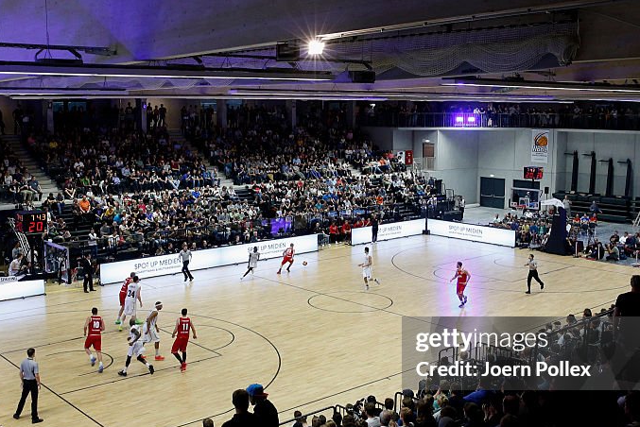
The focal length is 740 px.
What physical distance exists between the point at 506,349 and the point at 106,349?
10323 mm

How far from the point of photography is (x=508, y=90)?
24.7 m

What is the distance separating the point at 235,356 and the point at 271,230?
15013mm

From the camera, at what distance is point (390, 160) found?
45836 millimetres

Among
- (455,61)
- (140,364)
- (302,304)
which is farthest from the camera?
(302,304)

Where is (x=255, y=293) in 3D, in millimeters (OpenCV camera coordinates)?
(-2229, 2770, 25445)

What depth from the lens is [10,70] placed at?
944cm

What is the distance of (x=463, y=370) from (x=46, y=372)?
32.5 feet

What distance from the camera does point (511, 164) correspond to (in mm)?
48790

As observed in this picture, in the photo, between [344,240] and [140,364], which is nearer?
[140,364]

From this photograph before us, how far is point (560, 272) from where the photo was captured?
95.9 ft

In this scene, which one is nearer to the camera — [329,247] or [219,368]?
[219,368]

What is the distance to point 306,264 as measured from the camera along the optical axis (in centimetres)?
3010

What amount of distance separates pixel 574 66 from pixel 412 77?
11.4ft

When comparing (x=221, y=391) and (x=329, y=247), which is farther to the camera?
(x=329, y=247)

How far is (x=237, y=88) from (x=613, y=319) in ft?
55.3

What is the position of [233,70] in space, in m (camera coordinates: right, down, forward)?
(-1.44, -2.36, 12.31)

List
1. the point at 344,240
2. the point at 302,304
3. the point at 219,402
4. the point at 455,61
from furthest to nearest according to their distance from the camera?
the point at 344,240
the point at 302,304
the point at 219,402
the point at 455,61

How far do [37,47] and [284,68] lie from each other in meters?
6.49

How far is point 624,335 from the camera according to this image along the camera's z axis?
8.05 m

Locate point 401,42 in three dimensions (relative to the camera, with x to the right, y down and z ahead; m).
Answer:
(1.12, -2.37, 10.39)

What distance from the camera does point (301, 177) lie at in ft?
130

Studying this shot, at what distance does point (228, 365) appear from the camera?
17.8m
